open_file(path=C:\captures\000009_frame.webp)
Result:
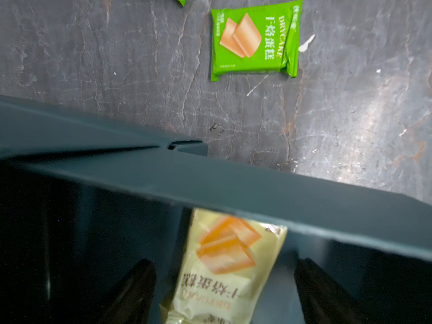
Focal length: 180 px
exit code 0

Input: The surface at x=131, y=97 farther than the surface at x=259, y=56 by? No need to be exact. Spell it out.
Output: five centimetres
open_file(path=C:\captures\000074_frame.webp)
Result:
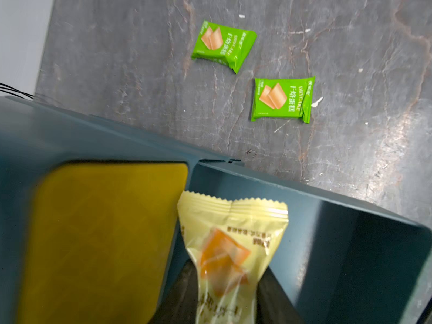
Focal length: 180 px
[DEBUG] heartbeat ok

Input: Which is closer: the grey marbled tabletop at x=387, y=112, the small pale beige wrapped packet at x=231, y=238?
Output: the small pale beige wrapped packet
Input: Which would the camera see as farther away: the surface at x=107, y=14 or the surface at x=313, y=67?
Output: the surface at x=107, y=14
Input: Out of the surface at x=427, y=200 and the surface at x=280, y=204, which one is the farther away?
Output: the surface at x=427, y=200
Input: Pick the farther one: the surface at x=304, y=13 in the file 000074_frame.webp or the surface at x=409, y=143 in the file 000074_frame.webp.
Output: the surface at x=304, y=13 in the file 000074_frame.webp
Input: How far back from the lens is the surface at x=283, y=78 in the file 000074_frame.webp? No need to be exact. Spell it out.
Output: twenty-three centimetres
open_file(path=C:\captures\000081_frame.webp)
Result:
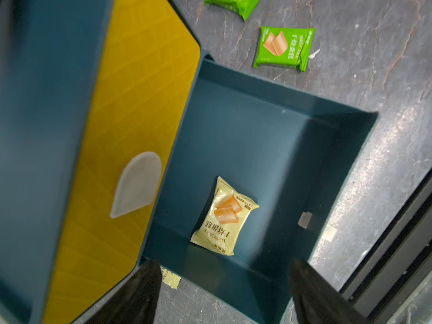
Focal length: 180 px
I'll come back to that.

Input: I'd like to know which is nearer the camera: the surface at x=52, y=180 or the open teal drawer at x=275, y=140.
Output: the surface at x=52, y=180
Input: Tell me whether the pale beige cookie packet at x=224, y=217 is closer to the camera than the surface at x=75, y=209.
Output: no
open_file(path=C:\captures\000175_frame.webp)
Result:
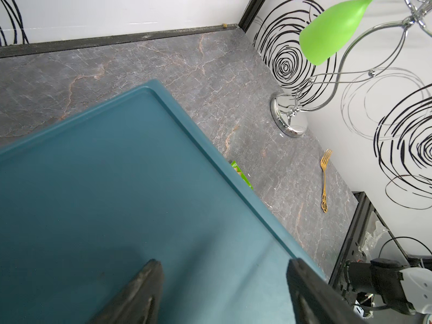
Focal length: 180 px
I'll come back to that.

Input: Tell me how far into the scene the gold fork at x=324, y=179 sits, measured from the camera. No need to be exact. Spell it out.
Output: fifty-six centimetres
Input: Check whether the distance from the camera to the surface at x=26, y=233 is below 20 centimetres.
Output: yes
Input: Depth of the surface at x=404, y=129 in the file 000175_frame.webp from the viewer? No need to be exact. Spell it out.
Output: fifty centimetres
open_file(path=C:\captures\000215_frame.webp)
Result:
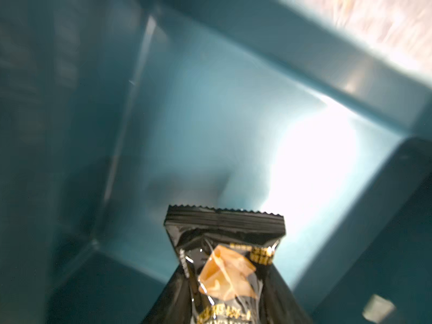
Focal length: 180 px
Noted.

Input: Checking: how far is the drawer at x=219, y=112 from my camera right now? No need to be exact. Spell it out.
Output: twelve centimetres
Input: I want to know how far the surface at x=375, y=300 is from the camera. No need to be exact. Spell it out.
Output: eleven centimetres
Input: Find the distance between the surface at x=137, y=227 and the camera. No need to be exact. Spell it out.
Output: fifteen centimetres
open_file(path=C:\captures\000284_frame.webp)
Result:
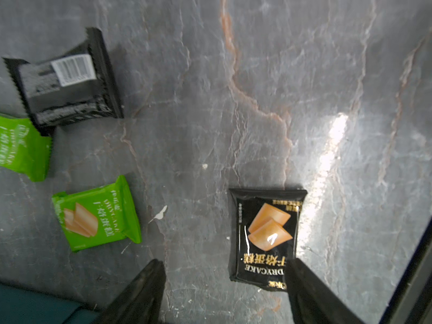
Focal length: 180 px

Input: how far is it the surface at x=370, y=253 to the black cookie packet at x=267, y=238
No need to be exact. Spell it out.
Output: eight centimetres
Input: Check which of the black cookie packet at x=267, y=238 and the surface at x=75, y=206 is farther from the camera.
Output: the surface at x=75, y=206
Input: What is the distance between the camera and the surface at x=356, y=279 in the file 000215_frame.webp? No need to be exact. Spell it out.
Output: twelve centimetres
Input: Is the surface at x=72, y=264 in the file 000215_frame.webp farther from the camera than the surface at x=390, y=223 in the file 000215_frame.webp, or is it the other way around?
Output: the surface at x=72, y=264 in the file 000215_frame.webp
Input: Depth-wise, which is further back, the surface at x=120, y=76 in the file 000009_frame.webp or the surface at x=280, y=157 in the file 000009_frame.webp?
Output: the surface at x=120, y=76 in the file 000009_frame.webp
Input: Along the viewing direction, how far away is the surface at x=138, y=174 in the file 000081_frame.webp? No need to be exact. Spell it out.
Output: eleven centimetres
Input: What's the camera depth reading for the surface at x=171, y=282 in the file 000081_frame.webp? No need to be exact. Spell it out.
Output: thirty-two centimetres
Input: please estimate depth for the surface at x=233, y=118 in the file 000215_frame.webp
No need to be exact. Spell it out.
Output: twelve centimetres
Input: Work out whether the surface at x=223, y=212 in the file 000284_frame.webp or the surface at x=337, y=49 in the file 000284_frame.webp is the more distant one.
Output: the surface at x=223, y=212 in the file 000284_frame.webp
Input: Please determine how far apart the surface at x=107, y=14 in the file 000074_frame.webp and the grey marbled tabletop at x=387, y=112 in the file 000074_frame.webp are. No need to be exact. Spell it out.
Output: forty-five centimetres
